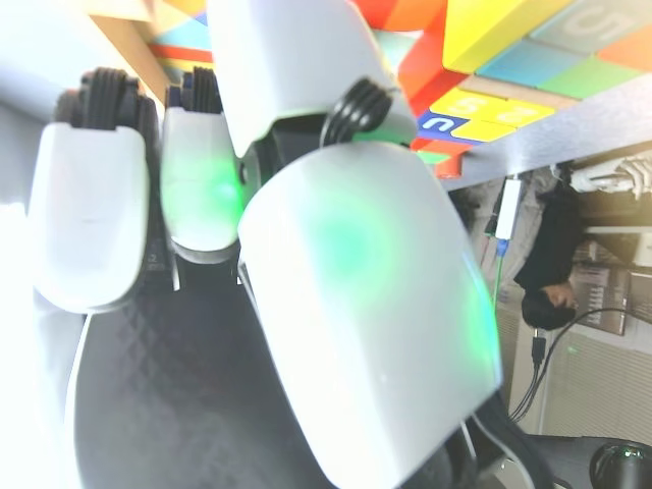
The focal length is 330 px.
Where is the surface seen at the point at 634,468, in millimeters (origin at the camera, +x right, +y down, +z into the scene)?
(401, 270, 392)

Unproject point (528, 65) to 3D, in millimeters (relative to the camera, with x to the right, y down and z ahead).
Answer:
(81, -80, 126)

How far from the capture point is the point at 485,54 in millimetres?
123

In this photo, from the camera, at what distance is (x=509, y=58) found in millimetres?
123

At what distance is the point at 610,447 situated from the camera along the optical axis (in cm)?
42.5

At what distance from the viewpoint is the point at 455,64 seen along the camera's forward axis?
133 millimetres

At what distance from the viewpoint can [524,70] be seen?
130 mm

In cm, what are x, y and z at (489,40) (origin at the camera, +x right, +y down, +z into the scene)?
(5.9, -8.1, 11.3)

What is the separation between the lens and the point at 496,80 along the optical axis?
0.14 metres

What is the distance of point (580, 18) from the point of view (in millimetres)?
96

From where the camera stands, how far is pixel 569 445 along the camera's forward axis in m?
0.46

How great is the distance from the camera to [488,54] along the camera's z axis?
122 millimetres
